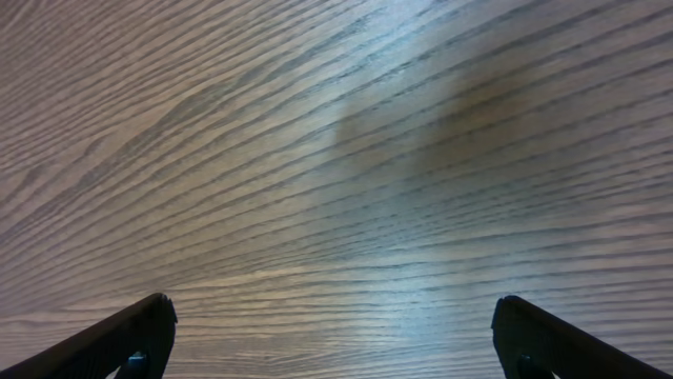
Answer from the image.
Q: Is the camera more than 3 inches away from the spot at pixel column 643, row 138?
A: yes
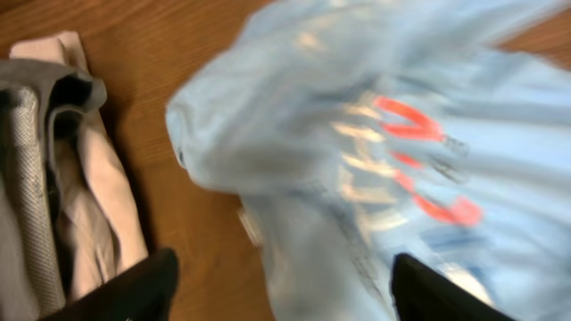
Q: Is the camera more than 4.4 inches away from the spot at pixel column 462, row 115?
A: yes
